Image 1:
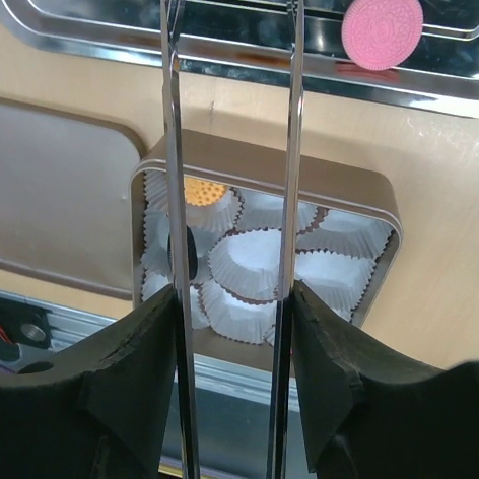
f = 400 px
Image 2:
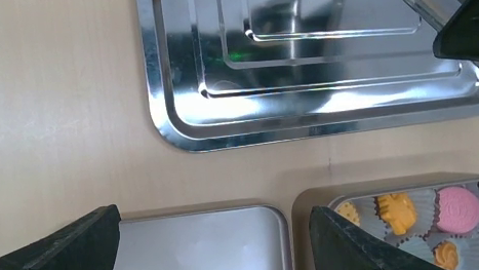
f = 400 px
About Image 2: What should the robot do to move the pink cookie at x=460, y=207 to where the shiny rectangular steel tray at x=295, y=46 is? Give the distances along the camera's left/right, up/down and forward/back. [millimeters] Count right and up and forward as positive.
[-155, +139, -27]
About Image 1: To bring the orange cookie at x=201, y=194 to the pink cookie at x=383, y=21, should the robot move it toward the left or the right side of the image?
right
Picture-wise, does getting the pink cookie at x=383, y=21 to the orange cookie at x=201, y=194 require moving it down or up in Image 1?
down
